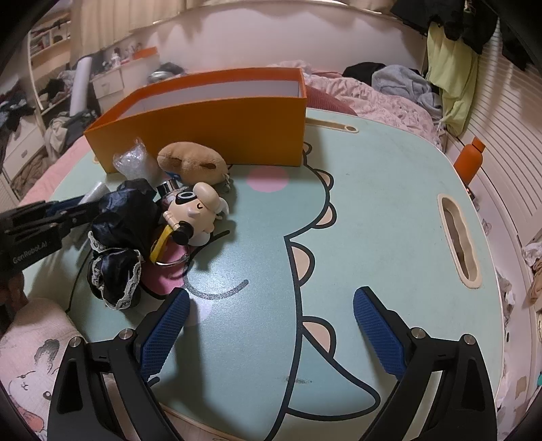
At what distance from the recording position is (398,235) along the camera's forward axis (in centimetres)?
14.1

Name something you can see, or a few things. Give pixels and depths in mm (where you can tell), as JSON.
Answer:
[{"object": "black-clad doll", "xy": [122, 231], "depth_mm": 110}, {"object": "orange bottle", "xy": [469, 159]}, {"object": "orange box", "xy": [210, 129], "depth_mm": 156}, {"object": "bag", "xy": [136, 163], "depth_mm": 153}, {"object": "plush toy", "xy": [193, 161], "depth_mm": 138}]

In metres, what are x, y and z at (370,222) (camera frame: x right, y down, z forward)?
(0.077, -0.012, 0.149)

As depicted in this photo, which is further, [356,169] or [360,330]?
[356,169]

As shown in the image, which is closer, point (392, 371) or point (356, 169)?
point (392, 371)

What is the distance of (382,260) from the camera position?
13.1 centimetres

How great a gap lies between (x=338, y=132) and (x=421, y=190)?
0.118m

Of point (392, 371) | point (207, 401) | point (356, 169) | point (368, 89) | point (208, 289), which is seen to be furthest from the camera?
point (368, 89)

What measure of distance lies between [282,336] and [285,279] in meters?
0.036

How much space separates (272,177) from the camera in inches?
6.98

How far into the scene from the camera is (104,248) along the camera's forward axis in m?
0.105

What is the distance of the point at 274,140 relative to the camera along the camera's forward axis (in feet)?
0.537

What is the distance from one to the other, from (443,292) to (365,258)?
0.239ft

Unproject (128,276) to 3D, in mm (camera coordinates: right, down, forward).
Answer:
(-85, 24, 105)

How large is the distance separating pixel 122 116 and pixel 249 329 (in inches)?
11.42

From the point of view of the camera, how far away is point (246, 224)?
0.151 metres

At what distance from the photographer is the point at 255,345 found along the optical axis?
4.20 inches

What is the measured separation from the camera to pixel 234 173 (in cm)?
18.1
